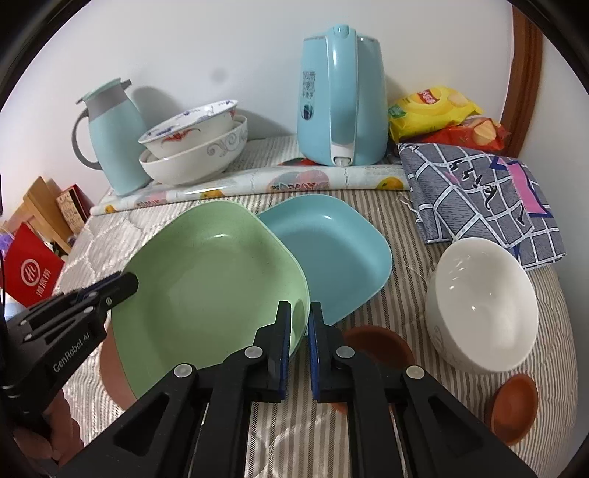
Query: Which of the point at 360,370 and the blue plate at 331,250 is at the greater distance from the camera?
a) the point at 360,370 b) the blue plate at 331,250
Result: b
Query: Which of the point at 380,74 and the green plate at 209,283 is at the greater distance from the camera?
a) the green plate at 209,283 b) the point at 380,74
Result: b
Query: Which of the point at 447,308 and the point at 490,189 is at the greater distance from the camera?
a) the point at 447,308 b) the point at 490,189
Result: b
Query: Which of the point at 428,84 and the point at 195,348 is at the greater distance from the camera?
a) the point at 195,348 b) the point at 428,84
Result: b
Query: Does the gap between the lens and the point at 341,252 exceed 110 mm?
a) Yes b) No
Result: a
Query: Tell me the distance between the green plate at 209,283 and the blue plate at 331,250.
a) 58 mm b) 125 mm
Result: b
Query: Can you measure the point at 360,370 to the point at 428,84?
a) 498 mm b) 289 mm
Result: a
